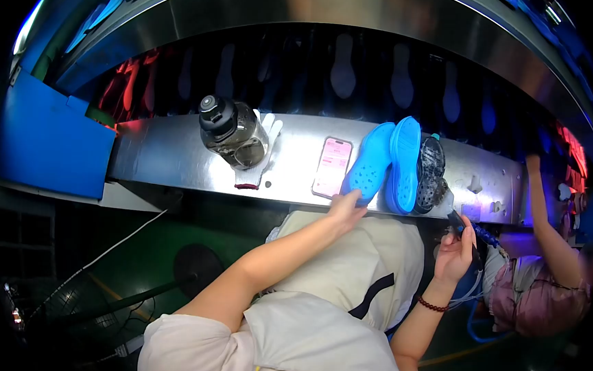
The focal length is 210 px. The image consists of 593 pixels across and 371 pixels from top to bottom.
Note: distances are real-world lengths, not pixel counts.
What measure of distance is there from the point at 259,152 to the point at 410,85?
20.03 inches

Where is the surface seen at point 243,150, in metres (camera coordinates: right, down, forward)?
(-0.135, -0.089, 0.517)

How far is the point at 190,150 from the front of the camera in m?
0.581

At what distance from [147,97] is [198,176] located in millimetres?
506

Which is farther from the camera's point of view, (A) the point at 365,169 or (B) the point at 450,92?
(B) the point at 450,92

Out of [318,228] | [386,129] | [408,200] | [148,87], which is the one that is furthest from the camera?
[148,87]

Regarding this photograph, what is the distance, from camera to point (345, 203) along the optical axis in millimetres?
381

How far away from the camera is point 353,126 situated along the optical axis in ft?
1.744

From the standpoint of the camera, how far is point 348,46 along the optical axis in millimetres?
559

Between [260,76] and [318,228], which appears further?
[260,76]

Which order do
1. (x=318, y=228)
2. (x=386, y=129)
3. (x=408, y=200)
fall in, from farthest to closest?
(x=386, y=129) → (x=408, y=200) → (x=318, y=228)

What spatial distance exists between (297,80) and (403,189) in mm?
458

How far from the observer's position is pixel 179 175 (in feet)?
1.858

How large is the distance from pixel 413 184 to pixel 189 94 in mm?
779

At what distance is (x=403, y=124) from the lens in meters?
0.463

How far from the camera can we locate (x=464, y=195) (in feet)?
1.554

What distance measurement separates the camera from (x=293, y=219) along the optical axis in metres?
0.551

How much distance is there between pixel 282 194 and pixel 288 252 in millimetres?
224

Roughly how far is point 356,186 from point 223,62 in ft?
1.913

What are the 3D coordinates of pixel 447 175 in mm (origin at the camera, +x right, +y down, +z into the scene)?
(427, -32, 489)

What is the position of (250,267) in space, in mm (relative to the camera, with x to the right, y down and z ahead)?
(-76, 134, 321)

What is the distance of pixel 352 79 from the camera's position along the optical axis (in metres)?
0.579

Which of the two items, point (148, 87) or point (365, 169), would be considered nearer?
point (365, 169)
